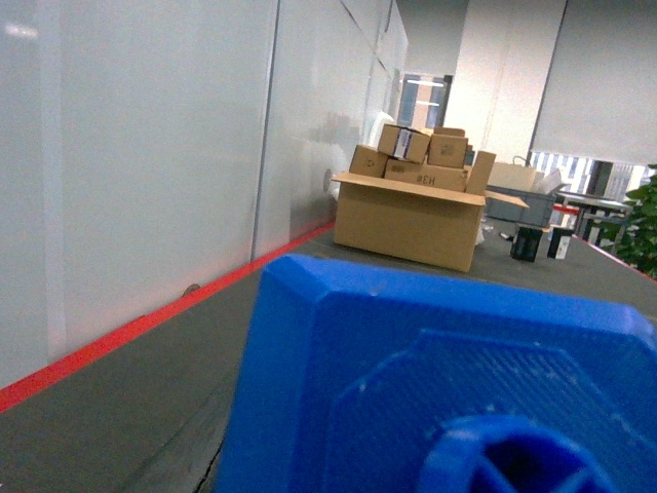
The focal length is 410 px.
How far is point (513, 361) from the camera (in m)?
0.073
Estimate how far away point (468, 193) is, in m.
1.353
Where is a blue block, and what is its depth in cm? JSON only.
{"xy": [334, 320], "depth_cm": 6.9}
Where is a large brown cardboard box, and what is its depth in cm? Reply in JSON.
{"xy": [402, 143], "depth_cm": 137.8}
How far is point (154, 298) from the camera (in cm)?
81.0
